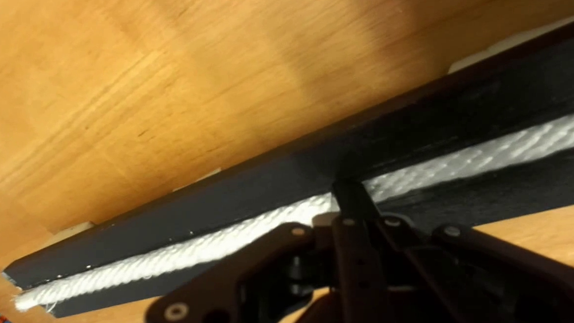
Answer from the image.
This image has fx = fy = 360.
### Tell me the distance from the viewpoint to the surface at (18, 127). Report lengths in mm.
291 mm from the camera.

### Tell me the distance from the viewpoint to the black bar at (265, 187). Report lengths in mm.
182 mm from the camera.

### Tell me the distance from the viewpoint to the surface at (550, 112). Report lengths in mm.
128 mm from the camera.

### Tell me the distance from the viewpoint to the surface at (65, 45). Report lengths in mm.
234 mm from the camera.

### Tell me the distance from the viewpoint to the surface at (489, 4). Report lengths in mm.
161 mm from the camera.

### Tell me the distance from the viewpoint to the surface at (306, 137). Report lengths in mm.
171 mm from the camera.

